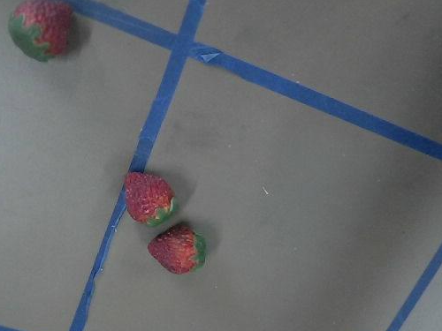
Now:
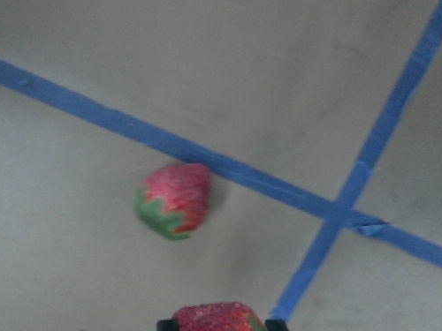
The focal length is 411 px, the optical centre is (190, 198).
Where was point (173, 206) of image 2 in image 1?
[34, 19]
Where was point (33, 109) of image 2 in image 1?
out of view
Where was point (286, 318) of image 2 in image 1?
[153, 140]
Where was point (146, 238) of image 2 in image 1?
[31, 71]
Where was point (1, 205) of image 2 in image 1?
out of view
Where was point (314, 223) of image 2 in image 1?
[164, 54]
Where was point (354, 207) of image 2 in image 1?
[194, 39]
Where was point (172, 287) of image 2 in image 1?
[58, 114]
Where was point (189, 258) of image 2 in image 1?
[68, 87]
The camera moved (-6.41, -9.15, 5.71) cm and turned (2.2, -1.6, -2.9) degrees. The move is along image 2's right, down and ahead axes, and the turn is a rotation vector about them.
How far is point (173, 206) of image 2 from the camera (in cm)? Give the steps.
In image 1: (34, 19)
Lens distortion: small
Corrected for the turn = (34, 19) rotated by (-2.2, 1.6, 2.9) degrees = (58, 32)
Parallax in y = 32 - 206 = -174 px
Pixels from centre = 32 - 198 = -166 px
Depth = (focal length * move down - pixels from centre * move ahead) / parallax = (411 * (-9.15) - (-166) * 5.71) / (-174) = (-3760.65 - (-947.86)) / (-174) = -2812.79 / (-174) = 16.2 cm
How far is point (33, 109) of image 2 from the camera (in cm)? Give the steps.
In image 1: out of view, so can't triangulate
Estimated depth: about 17.7 cm
